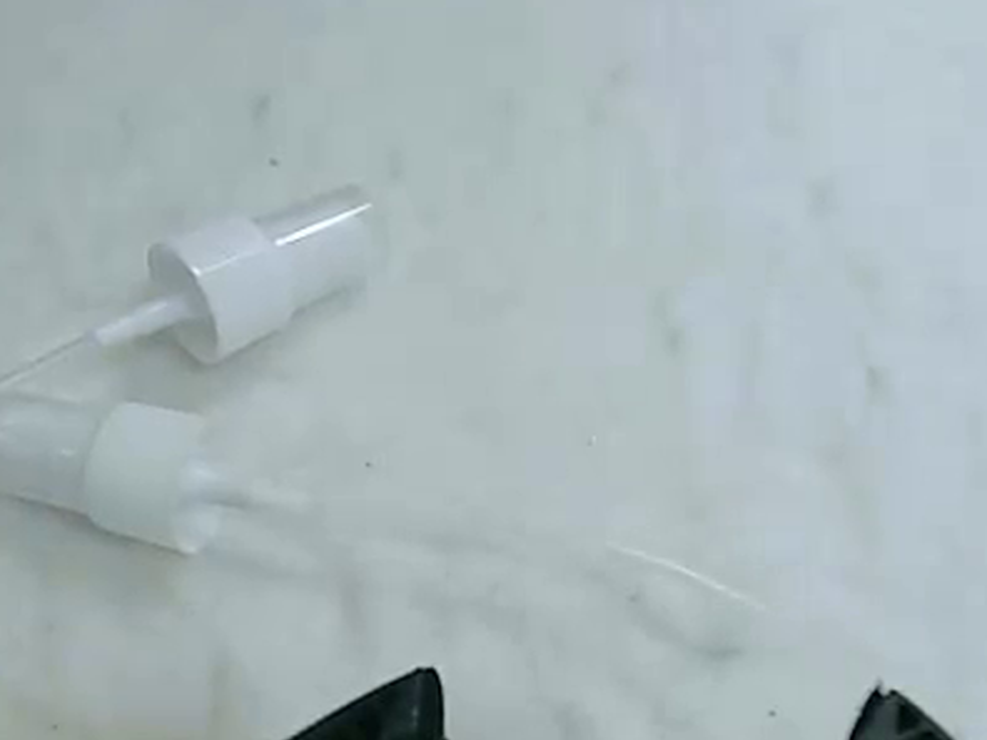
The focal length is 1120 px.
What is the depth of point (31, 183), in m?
0.23
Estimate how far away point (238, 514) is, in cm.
19.4
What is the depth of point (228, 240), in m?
0.20
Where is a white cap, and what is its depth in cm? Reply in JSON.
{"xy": [233, 277], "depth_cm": 19.4}
